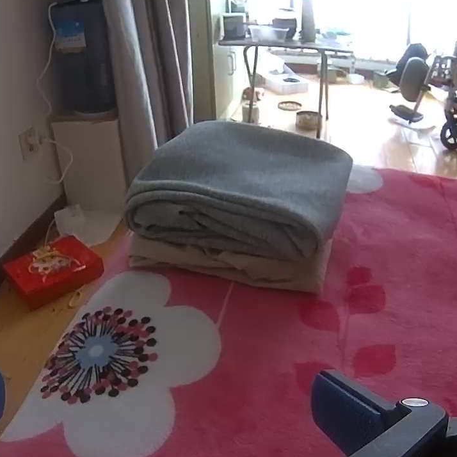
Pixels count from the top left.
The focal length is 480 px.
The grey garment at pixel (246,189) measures 26.6 centimeters across.
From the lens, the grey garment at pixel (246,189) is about 57.1 centimeters away.
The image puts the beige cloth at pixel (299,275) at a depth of 54.5 centimeters.
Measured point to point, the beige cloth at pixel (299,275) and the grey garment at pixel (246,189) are 12.1 centimeters apart.
